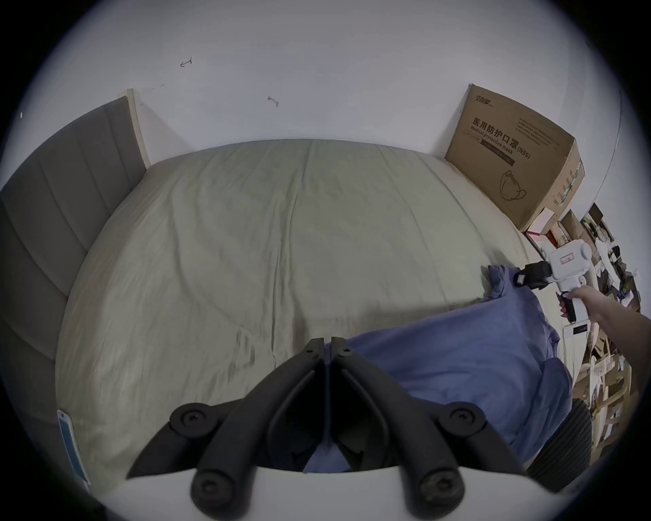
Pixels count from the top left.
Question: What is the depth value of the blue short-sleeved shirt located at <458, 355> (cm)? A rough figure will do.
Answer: ~17 cm

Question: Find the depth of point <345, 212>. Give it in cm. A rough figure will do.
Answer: ~38 cm

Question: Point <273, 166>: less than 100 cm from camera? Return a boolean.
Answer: true

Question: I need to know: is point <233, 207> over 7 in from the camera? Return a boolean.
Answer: true

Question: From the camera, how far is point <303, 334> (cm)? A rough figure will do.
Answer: ~22 cm

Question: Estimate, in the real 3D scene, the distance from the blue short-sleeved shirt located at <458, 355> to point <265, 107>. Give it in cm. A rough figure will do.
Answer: ~89 cm

